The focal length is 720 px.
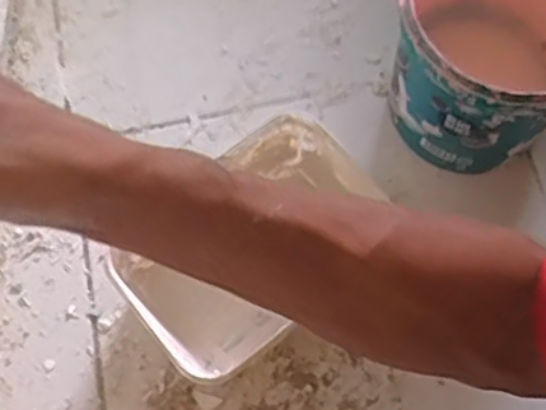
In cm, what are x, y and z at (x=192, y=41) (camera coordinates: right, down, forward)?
(-7.5, -15.5, 68.5)

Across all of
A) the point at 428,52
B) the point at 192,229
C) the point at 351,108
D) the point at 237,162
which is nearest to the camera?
the point at 192,229

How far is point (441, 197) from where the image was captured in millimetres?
627

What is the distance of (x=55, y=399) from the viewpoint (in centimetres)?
58.5

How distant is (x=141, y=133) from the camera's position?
66.2 cm

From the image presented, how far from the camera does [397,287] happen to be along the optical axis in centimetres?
28.7

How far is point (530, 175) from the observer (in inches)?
24.73

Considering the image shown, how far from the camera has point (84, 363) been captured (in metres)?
0.592

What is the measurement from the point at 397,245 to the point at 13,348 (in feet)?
1.352

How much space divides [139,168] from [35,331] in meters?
0.406

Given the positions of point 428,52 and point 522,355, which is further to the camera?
point 428,52

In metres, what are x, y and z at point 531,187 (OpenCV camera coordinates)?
(0.233, -0.015, 0.628)

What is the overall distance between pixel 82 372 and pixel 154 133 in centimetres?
21.4

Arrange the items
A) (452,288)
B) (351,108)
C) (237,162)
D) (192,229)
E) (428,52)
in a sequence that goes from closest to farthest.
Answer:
(192,229)
(452,288)
(428,52)
(237,162)
(351,108)

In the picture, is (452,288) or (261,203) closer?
(261,203)

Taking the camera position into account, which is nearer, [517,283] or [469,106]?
[517,283]

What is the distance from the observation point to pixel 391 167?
2.089 ft

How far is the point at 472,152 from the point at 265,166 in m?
0.177

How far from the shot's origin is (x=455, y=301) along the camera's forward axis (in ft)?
0.981

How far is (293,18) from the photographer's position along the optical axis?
0.688 meters

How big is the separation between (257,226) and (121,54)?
469 mm

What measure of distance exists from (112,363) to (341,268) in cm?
36.1

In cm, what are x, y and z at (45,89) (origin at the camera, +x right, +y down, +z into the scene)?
(-20.8, -10.7, 68.3)
